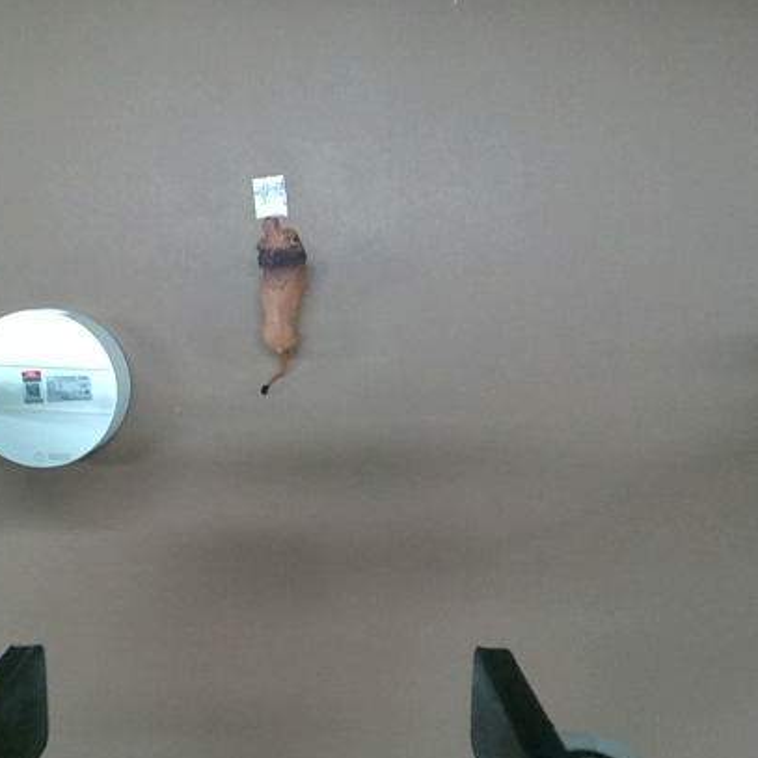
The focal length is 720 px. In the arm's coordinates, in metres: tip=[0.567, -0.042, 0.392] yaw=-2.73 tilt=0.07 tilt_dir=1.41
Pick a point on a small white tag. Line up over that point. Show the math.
Small white tag: pixel (270, 194)
Spot straight below the gripper: (314, 396)
Offset right in the picture ≈ -0.030 m
Offset up in the picture ≈ 0.153 m
Picture right, in the arm's axes = (cos(yaw), sin(yaw)) = (cos(-2.73), sin(-2.73)) = (-0.916, -0.400)
Picture up, in the arm's axes = (-sin(yaw), cos(yaw)) = (0.400, -0.916)
Move = offset right · picture right + offset up · picture up = -0.030 · (-0.916, -0.400) + 0.153 · (0.400, -0.916) = (0.089, -0.128) m
New position = tip + move = (0.567, -0.042) + (0.089, -0.128) = (0.656, -0.170) m
Length of the move = √(0.089² + (-0.128)²) = 0.156 m
Lined up before moving (within 0.02 m)? 0.156 ≥ 0.02, so no
